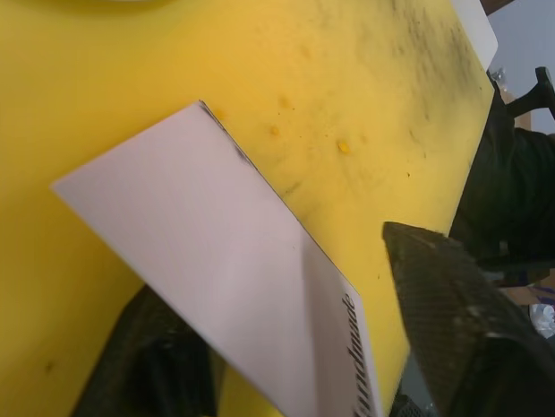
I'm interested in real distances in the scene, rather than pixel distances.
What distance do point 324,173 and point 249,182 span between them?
4.8cm

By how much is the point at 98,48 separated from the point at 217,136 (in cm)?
3.5

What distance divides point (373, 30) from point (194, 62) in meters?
0.13

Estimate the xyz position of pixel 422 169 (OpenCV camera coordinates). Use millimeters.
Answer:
(80, -21, 194)

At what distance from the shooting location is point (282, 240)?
0.09 meters

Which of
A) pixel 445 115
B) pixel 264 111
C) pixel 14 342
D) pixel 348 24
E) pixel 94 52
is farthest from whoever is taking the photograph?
pixel 445 115

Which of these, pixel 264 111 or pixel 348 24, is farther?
pixel 348 24

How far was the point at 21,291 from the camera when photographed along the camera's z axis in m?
0.06

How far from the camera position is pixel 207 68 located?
107 millimetres

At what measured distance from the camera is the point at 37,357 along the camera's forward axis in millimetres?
63

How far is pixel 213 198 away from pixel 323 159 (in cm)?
7.0

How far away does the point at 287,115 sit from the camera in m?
0.13

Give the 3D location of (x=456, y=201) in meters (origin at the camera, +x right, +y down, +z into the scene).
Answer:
(0.111, -0.004, 0.217)

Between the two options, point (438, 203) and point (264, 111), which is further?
point (438, 203)

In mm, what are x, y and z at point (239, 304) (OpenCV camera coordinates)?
(-7, 17, 63)

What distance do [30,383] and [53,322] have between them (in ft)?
0.03

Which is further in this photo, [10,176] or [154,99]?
[154,99]

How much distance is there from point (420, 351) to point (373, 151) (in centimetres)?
10.4

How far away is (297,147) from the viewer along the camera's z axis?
0.13m

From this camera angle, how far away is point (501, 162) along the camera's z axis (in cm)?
85.3

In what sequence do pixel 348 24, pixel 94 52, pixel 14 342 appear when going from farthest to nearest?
1. pixel 348 24
2. pixel 94 52
3. pixel 14 342

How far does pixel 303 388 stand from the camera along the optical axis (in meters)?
0.06

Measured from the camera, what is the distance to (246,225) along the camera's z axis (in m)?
0.08
